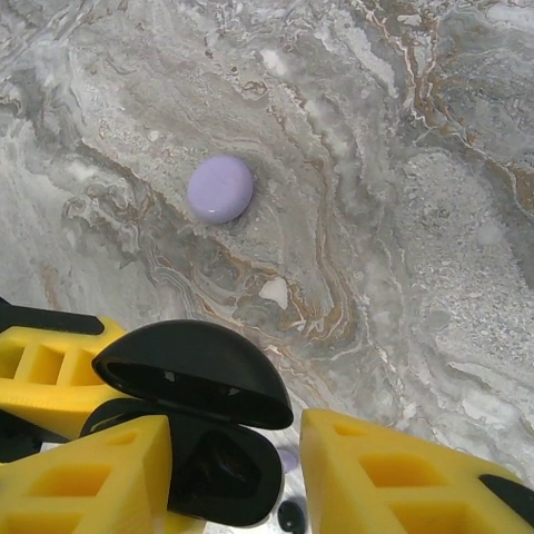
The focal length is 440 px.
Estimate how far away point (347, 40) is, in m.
0.307
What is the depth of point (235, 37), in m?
0.355
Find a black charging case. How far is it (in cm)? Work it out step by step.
Location: (197, 373)
Edge pixels: (173, 510), (204, 321)
Size in pixels = sqrt((204 - 173)^2 + (510 - 321)^2) = 192 px
Real size ≈ 4.1 cm
Distance = focal length * real size / size in pixels = 440 * 4.1 / 192 = 9.4 cm
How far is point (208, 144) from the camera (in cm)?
34.1
